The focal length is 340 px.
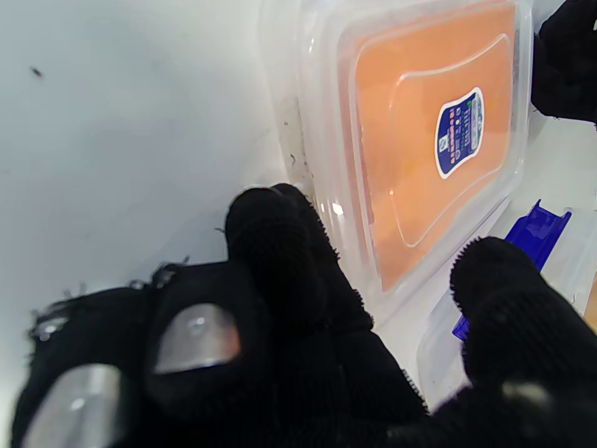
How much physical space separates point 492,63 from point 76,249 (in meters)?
0.23

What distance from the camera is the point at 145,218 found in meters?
0.10

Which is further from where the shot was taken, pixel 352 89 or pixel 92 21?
pixel 352 89

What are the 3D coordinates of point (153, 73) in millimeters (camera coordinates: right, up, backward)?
(-37, 39, -90)

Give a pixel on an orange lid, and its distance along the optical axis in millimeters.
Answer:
[421, 142], 155 millimeters

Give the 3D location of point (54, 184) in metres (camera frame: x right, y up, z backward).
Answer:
(-0.056, 0.009, -0.081)

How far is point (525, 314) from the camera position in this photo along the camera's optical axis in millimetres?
59

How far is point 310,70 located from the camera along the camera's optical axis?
11.7 cm

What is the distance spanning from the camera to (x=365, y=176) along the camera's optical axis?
5.12 inches

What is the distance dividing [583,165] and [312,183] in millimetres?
582

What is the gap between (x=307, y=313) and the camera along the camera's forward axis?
0.07m

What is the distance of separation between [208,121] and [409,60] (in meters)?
0.09

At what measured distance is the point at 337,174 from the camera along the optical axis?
0.12 meters

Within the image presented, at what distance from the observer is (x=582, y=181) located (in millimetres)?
514

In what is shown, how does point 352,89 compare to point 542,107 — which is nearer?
point 352,89

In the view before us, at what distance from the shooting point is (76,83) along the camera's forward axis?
80 mm

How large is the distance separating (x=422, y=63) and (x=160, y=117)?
0.363 ft

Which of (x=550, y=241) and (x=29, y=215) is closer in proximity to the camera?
(x=29, y=215)
